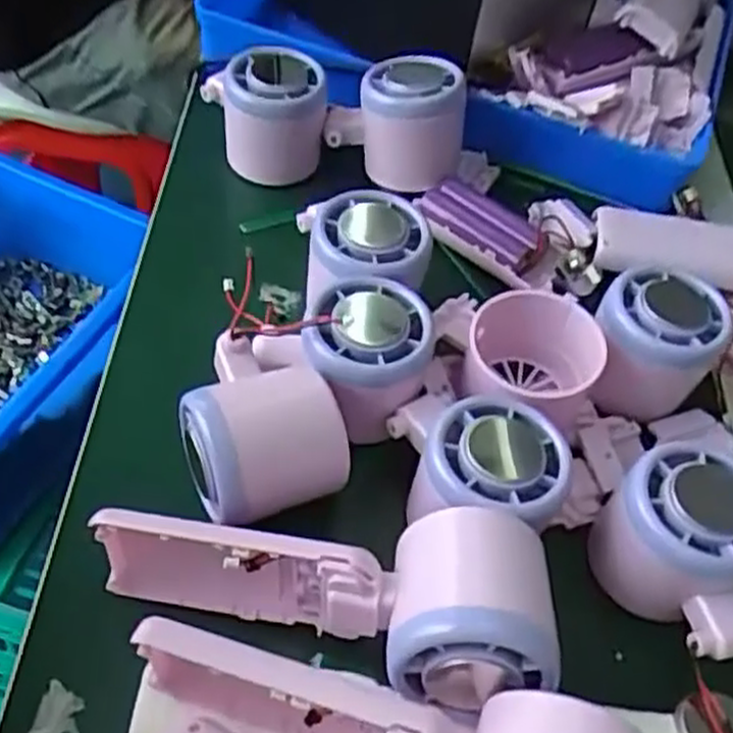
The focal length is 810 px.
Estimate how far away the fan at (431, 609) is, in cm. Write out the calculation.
Edge pixels: (108, 588), (550, 588)
Actual size ≈ 16.0 cm
Size in pixels = 550 - 108 = 442 px
Distance from the camera = focal length · actual size / size in pixels = 810 · 16.0 / 442 = 29.3 cm
